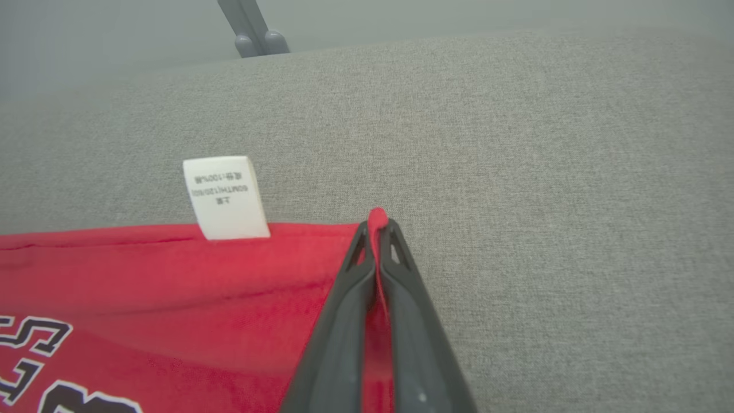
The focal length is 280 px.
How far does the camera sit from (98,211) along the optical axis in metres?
0.22

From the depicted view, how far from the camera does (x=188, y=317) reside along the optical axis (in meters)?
0.16

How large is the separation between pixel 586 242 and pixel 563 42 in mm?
209

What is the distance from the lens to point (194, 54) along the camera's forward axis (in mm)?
613

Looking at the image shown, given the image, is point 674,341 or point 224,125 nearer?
point 674,341

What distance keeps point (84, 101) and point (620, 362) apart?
0.52 metres

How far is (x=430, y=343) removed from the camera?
0.06 meters

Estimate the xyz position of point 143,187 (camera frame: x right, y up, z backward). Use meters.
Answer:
(-0.179, 0.015, -0.223)

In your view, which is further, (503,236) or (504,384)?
(503,236)

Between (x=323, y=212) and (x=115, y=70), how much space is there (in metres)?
0.81

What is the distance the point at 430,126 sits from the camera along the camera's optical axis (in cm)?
21.8

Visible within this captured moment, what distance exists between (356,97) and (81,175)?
0.25 m

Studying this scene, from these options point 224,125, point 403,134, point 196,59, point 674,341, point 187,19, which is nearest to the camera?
point 674,341

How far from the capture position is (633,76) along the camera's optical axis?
0.742 feet

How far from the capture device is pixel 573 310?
5.77 inches

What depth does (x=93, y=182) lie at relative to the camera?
0.23m

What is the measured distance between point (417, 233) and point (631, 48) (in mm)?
274

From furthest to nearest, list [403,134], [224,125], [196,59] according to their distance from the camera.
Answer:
[196,59] > [224,125] > [403,134]

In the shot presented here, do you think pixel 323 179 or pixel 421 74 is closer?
pixel 323 179

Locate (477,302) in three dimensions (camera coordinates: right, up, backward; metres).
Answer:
(0.060, -0.053, -0.153)

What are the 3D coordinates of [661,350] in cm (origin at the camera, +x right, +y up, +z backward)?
(14.7, -7.2, -13.4)

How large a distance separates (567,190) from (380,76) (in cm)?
17.8

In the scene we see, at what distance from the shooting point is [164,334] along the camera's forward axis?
159 mm
